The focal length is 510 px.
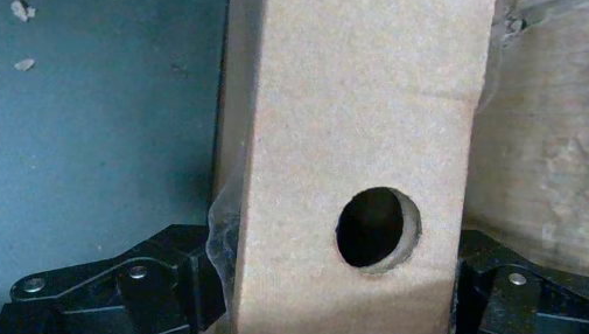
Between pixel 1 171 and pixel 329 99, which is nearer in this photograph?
pixel 329 99

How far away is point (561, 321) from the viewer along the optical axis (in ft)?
0.346

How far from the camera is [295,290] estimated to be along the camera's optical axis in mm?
109

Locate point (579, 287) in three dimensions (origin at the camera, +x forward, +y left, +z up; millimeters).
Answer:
(109, -62, -26)

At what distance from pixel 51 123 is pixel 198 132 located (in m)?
0.066

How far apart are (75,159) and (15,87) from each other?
0.130 ft

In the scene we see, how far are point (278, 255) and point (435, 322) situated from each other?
0.041 meters

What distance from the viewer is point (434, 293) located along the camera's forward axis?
11.6 cm

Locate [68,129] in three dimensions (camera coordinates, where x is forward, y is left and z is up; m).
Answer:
(0.232, 0.103, 0.017)

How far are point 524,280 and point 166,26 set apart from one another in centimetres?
19.3

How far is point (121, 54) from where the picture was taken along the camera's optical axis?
0.772 feet

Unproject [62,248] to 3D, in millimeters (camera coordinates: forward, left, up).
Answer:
(237, 109, -38)

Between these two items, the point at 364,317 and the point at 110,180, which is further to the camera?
the point at 110,180

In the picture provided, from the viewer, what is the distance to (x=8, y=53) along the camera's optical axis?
222mm

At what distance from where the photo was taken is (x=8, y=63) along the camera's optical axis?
0.222 meters

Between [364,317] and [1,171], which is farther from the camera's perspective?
[1,171]

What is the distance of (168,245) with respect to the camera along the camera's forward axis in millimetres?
125

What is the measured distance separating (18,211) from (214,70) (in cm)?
11.1

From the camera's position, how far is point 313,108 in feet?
0.353

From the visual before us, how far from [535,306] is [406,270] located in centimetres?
2.7

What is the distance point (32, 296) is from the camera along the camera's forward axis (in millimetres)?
101
